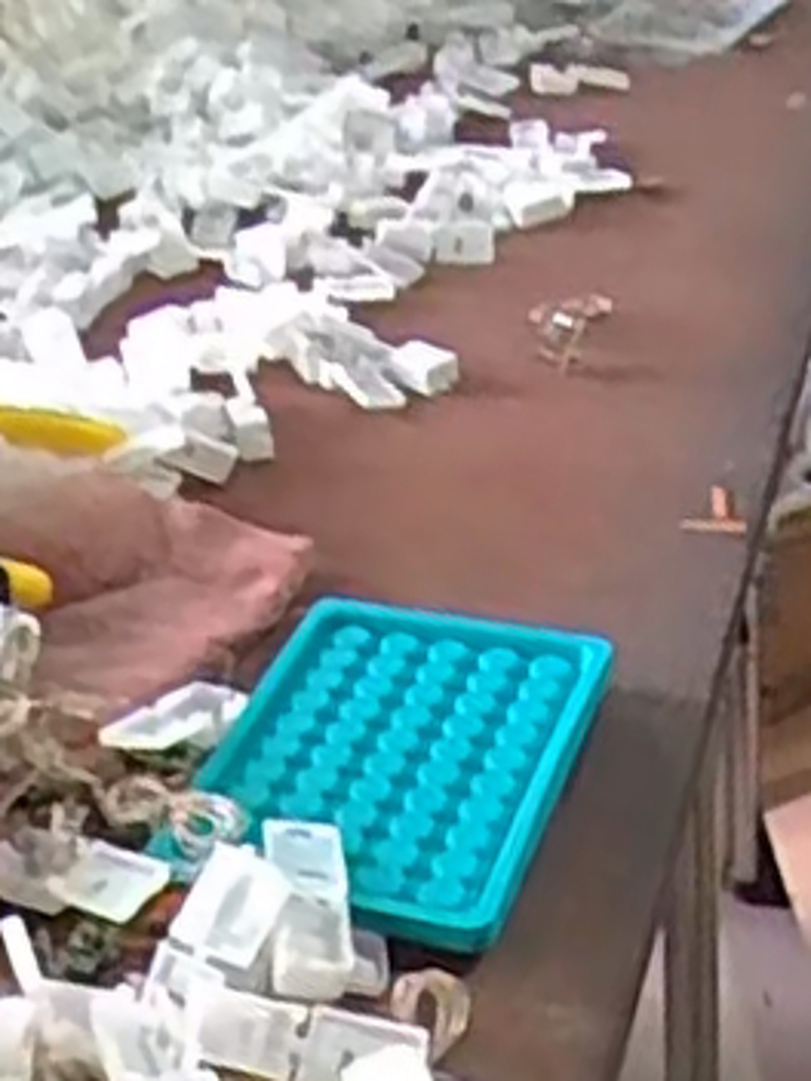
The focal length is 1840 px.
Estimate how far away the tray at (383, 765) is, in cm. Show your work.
Endpoints: (508, 621), (370, 930)
Actual span ≈ 9.5 cm
Apparent span = sqrt((508 - 370)^2 + (930 - 621)^2) = 338 px
Distance = focal length * actual span / apparent span = 1840 * 9.5 / 338 = 51.7 cm
